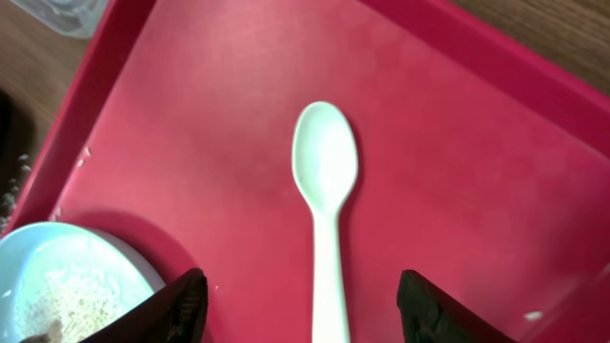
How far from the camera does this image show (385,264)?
0.162 meters

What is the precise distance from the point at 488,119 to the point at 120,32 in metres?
0.211

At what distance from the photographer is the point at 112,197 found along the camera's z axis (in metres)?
0.205

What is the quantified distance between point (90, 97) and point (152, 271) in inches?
4.67

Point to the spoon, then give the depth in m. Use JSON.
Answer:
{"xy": [325, 181], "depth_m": 0.163}

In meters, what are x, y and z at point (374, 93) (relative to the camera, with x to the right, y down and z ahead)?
(0.037, -0.039, 0.157)

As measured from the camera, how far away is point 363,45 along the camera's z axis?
0.156 meters

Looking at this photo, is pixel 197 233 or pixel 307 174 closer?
pixel 307 174

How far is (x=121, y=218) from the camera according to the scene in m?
0.204

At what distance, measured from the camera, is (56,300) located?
221 millimetres

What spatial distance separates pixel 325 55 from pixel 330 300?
13.1 centimetres

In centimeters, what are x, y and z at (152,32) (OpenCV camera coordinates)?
(-9.2, -8.4, 18.8)

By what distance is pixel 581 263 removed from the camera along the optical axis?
0.455 feet

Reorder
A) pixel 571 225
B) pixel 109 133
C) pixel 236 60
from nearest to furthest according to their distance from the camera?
pixel 571 225
pixel 236 60
pixel 109 133

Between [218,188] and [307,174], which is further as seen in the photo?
[218,188]

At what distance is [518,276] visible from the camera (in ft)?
0.479

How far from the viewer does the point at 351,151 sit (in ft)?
0.523

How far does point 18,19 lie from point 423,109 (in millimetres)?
276
